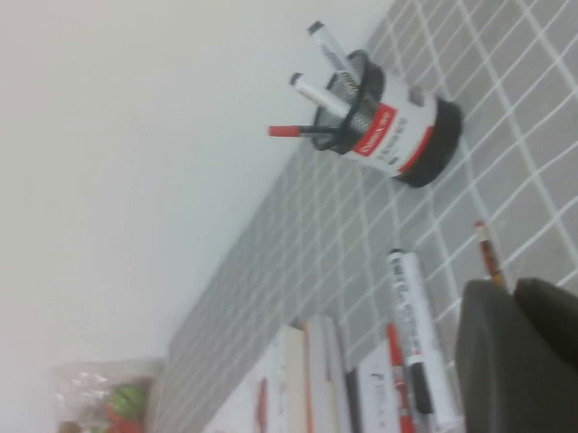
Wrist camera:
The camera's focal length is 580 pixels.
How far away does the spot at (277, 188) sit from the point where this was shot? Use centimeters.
89.7
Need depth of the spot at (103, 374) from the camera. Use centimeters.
120.6
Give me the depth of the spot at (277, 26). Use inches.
28.4
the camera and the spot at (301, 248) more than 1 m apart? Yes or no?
No
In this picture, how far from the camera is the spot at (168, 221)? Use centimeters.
93.9
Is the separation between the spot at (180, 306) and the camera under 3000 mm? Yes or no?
Yes
